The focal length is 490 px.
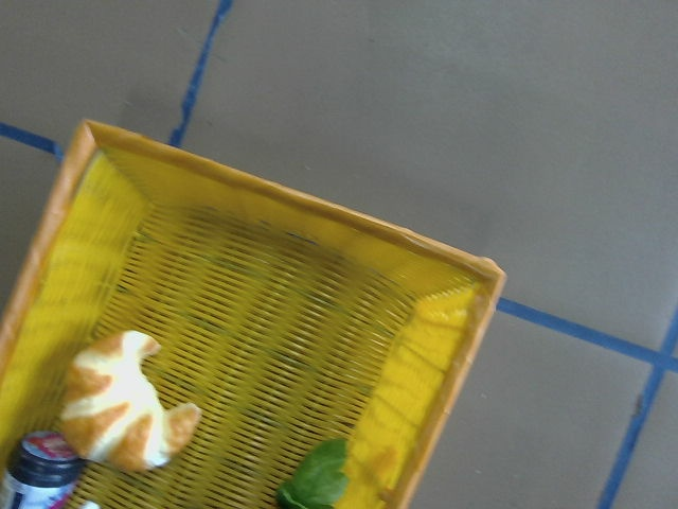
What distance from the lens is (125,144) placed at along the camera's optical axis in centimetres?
30.9

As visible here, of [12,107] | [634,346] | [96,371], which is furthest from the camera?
[12,107]

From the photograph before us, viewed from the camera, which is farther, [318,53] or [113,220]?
[318,53]

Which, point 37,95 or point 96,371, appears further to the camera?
point 37,95

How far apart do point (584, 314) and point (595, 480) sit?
12.4cm

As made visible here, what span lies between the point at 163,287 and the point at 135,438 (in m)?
0.11

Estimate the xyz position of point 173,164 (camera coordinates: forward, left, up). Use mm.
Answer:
(310, 106, 56)

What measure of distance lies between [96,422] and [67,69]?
269 millimetres

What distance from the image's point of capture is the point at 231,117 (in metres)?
0.38

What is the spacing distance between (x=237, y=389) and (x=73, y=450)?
0.12 meters

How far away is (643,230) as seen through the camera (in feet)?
1.19

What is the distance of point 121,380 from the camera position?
336mm

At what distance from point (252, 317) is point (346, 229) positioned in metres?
0.11

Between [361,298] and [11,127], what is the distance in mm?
308

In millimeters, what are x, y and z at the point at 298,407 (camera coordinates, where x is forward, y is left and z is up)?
(365, 31, -115)

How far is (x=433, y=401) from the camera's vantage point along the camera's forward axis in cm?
31.0

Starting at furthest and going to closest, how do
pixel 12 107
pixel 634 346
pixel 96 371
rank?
pixel 12 107
pixel 634 346
pixel 96 371

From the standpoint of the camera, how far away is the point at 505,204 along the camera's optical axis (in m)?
0.37

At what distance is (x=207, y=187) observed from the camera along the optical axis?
0.33m

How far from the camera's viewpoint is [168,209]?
0.37 meters

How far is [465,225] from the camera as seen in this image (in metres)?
0.37

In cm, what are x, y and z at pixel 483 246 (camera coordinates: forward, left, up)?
(36.8, -10.8, 0.5)
